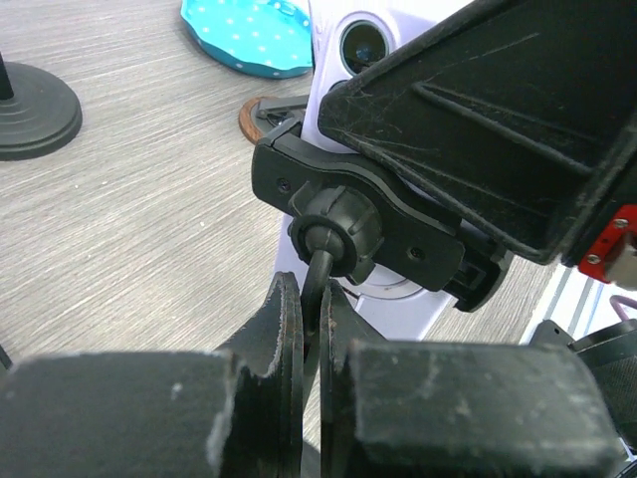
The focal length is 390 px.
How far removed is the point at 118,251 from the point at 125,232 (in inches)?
0.73

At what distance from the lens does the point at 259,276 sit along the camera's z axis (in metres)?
0.338

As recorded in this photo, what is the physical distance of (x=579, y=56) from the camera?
7.8cm

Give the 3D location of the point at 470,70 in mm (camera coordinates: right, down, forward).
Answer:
(36, -41, 92)

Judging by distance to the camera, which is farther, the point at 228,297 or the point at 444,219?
the point at 228,297

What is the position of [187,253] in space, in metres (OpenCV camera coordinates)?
(-0.111, 0.010, 0.327)

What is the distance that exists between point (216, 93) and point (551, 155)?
16.93 inches

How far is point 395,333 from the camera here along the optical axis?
162 mm

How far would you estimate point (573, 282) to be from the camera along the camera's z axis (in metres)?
0.482

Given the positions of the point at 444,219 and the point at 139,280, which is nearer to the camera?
the point at 444,219

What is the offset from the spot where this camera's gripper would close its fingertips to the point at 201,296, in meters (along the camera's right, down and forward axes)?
(-0.091, 0.026, 0.162)

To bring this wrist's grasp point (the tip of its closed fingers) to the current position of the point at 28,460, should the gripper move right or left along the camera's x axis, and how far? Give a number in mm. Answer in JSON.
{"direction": "left", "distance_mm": 18}

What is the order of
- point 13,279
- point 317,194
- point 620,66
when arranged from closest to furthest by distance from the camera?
point 620,66, point 317,194, point 13,279

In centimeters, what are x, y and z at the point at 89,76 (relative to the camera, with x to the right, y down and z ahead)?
(-23.8, -17.0, 39.9)

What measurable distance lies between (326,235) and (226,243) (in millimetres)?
243

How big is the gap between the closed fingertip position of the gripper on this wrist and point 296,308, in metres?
0.038

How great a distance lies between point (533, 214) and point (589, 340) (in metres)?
0.246

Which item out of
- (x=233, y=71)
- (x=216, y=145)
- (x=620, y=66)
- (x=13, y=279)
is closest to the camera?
(x=620, y=66)

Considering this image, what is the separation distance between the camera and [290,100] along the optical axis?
0.427m

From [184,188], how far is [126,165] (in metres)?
0.055

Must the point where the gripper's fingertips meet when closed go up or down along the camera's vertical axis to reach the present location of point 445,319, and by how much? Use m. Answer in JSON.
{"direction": "down", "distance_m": 0.058}

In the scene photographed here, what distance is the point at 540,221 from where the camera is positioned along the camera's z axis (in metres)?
0.093

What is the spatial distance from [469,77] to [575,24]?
22 millimetres

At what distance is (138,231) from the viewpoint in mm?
323

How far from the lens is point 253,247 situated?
0.352 metres

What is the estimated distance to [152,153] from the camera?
372 mm
